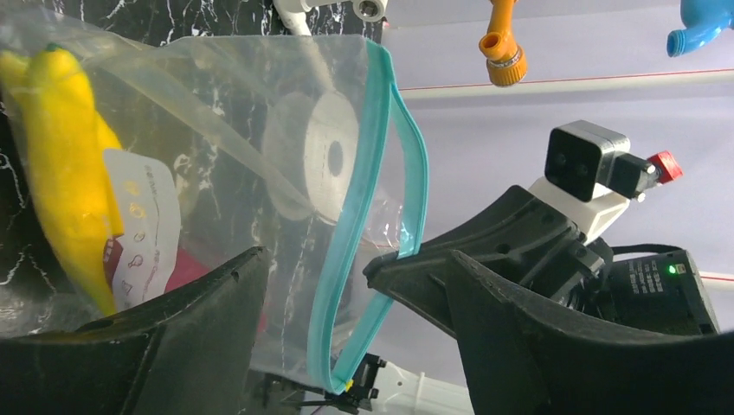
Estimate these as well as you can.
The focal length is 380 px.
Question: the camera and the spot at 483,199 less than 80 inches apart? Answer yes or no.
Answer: Yes.

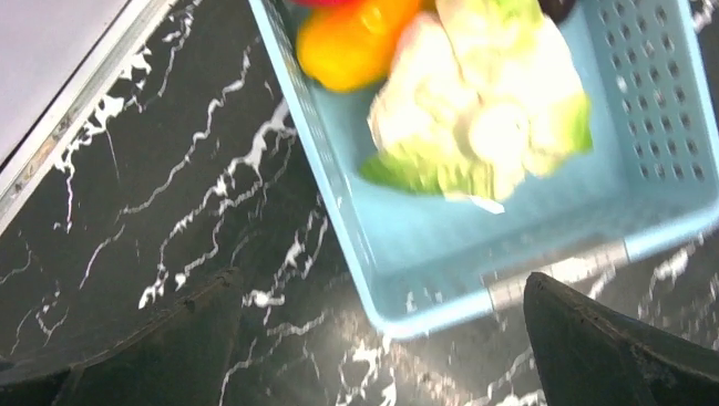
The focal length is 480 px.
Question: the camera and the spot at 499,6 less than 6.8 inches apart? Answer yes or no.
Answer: No.

